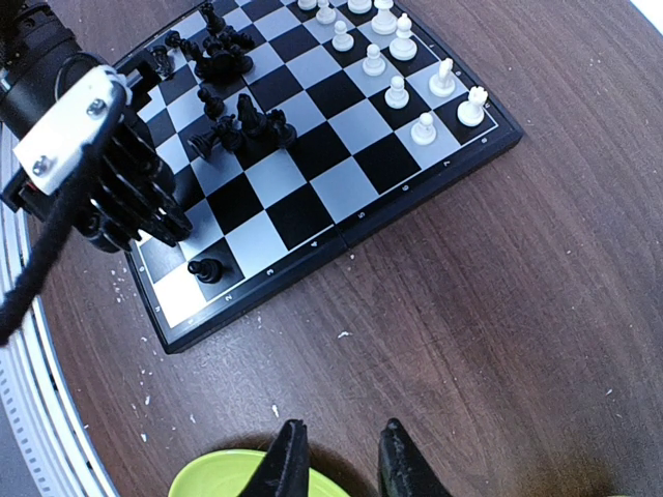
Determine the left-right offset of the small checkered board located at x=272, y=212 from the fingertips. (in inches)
Around 1.7 in to the left.
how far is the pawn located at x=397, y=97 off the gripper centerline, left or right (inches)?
That's 1.4 in to the right.
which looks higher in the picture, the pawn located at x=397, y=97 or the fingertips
The pawn located at x=397, y=97 is higher in the picture.
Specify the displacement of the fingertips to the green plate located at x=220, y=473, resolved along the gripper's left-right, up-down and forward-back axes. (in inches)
It needs 3.2 in to the left, 5.3 in down and 2.2 in forward.
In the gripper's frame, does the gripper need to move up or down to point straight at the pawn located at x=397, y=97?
In the gripper frame, pointing straight at the pawn located at x=397, y=97 requires the gripper to move up.
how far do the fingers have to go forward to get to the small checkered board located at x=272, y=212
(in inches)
About 5.7 in, forward only.
